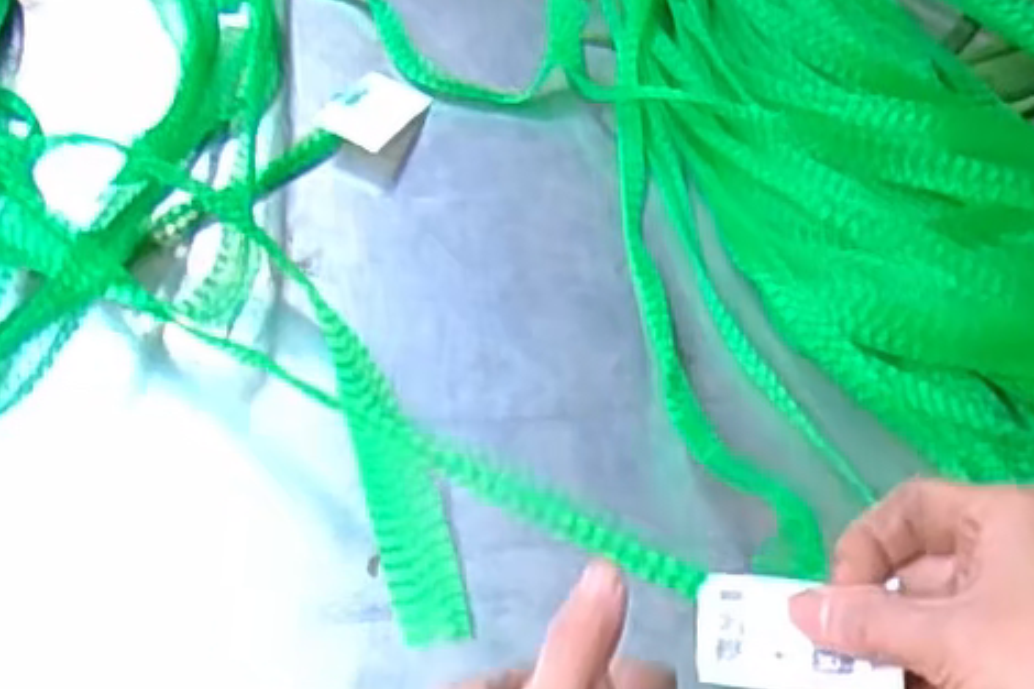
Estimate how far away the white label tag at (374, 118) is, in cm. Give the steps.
Endpoints: (317, 124), (432, 100)
Actual size ≈ 6.1 cm
Size in pixels = sqrt((432 - 317)^2 + (124 - 100)^2) = 117 px
Focal length ≈ 1290 px
Depth = focal length * actual size / size in pixels = 1290 * 6.1 / 117 = 67.3 cm
